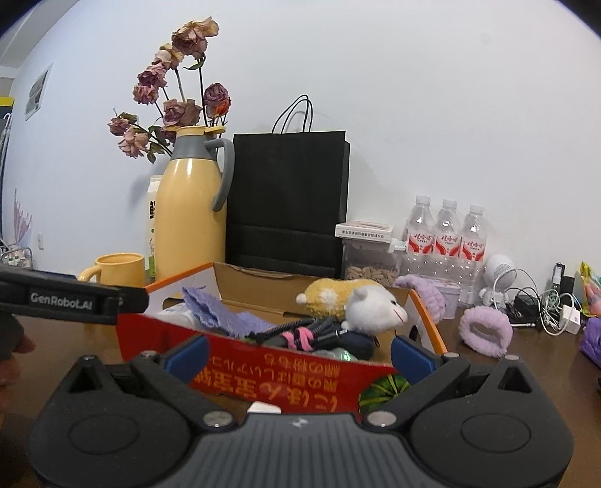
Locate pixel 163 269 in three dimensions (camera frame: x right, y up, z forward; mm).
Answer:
(-247, 3, 460)

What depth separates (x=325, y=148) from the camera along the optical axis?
0.495 m

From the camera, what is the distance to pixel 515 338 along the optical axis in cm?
38.9

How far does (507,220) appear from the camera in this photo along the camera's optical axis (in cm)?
51.7

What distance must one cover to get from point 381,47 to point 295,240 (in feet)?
1.765

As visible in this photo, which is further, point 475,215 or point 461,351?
point 475,215

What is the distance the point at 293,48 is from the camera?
56.0cm

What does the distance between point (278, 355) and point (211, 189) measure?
34.8 centimetres

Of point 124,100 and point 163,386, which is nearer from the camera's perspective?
point 163,386

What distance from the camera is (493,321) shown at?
0.330m

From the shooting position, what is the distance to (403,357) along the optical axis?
113 mm

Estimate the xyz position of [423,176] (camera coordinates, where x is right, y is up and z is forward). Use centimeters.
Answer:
(27.4, 21.0, 55.8)

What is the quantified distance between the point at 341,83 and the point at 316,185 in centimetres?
29.6

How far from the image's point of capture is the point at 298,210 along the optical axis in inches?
21.30

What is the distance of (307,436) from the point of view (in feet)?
0.164

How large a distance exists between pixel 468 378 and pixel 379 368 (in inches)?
4.80

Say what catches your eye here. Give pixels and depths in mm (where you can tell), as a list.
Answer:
- pink tie [301, 332]
- purple knitted cloth [218, 315]: 288 mm

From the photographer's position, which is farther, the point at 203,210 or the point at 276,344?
the point at 203,210
